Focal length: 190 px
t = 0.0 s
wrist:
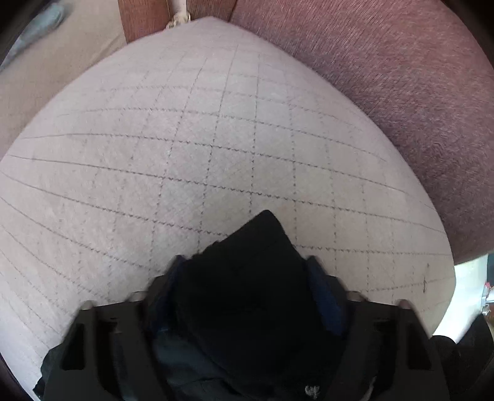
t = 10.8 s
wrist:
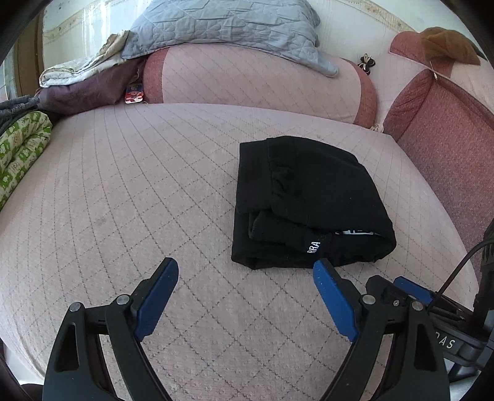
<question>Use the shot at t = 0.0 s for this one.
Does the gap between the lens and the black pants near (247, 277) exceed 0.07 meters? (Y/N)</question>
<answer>Y.</answer>
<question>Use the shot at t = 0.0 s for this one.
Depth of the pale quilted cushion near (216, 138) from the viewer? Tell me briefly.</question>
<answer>About 0.158 meters from the camera.</answer>
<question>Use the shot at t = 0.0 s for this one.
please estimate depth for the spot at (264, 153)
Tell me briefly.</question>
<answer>0.160 meters.</answer>
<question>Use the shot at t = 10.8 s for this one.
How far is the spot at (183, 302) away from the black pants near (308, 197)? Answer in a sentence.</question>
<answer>That's roughly 0.159 meters.</answer>
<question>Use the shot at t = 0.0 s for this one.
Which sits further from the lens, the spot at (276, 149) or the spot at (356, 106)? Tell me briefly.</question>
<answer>Probably the spot at (356, 106).</answer>
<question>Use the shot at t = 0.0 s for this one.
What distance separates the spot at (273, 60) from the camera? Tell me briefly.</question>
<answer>Estimated at 0.214 meters.</answer>
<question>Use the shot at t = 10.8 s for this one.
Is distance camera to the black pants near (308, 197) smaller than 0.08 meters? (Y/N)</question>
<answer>N.</answer>
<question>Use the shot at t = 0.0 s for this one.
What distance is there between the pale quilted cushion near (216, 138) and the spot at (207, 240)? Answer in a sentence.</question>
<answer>My estimate is 0.087 meters.</answer>
